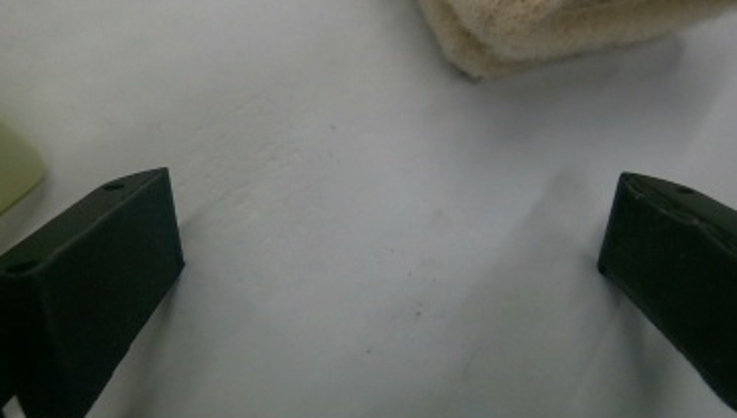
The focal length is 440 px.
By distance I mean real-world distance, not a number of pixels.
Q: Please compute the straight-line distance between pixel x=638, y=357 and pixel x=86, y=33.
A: 15.8 cm
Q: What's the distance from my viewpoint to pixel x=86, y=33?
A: Pixel x=86, y=33 sits about 12.0 cm away.
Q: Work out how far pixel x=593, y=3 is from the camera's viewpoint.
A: 9.5 cm.
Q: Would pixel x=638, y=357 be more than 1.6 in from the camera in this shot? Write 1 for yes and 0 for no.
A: 1
